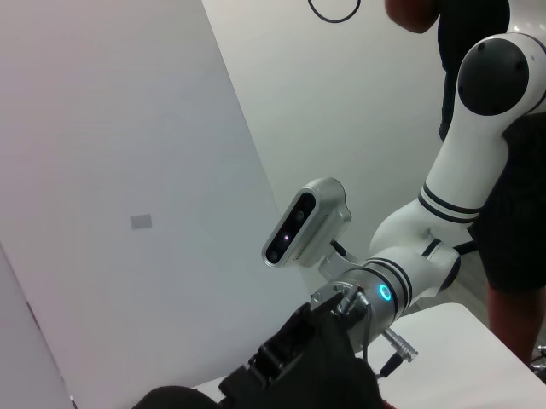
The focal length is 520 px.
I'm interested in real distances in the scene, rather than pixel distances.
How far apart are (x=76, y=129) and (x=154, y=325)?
12.69 inches

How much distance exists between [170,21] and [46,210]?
1.095 ft

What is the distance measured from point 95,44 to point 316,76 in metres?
1.525

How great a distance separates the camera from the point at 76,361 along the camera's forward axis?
818mm

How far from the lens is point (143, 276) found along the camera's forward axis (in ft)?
2.648

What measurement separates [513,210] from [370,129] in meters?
1.169

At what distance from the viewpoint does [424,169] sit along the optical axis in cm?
229.3

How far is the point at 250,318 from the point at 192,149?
0.282 metres

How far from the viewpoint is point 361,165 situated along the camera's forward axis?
7.436ft

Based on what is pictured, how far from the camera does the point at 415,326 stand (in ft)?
2.448

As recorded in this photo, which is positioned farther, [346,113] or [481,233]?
[346,113]

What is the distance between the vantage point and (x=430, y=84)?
2.226 meters

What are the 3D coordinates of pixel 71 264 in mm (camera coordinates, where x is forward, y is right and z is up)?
(795, -298, -88)

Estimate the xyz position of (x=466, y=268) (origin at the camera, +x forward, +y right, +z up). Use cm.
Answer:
(280.6, 106.6, -33.3)

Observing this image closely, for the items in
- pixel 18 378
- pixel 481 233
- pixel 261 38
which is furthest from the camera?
pixel 261 38

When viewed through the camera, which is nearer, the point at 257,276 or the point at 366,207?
the point at 257,276

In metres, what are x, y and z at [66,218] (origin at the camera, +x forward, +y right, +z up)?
(0.785, -0.302, -0.017)

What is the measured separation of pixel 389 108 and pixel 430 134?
0.707ft

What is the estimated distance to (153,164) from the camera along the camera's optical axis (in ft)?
2.570

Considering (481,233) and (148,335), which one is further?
(481,233)

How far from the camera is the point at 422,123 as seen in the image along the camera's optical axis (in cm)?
225.4

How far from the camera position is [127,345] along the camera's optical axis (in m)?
0.821

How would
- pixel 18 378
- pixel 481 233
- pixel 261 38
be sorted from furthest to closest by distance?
pixel 261 38 > pixel 481 233 > pixel 18 378
